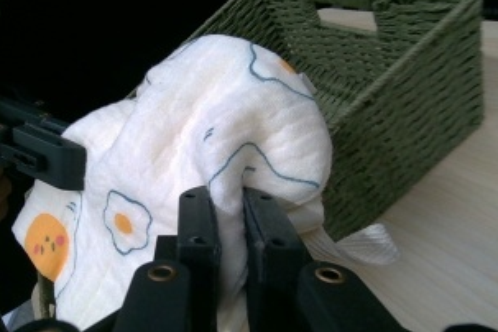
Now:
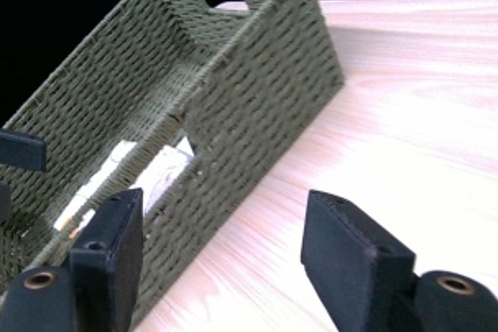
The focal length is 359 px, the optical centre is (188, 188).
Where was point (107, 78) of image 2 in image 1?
hidden
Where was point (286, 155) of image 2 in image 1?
[406, 198]
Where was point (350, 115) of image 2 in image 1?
[491, 164]
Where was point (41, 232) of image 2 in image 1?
hidden
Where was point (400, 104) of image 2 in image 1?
out of view
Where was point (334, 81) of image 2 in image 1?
[472, 121]
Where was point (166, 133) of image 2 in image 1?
hidden
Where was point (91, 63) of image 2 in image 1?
hidden
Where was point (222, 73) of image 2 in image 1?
[365, 113]
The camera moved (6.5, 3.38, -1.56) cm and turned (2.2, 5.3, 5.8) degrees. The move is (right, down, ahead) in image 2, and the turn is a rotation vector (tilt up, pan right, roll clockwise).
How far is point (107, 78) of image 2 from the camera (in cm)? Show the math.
Same point in image 1: hidden, so can't triangulate
Depth by eye ≈ 47.6 cm
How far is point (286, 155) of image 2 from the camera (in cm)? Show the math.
Same point in image 1: (406, 198)
Lens distortion: small
Without the rotation = (406, 198) rotated by (-2.2, -5.3, -5.8) degrees = (364, 192)
Parallax in x = 364 - 286 = 78 px
Pixels from centre = 364 - 188 = 176 px
Depth = (focal length * move right - pixels from centre * move ahead) / parallax = (359 * 6.5 - 176 * (-1.56)) / 78 = (2333.5 - (-274.56)) / 78 = 2608.06 / 78 = 33.4 cm
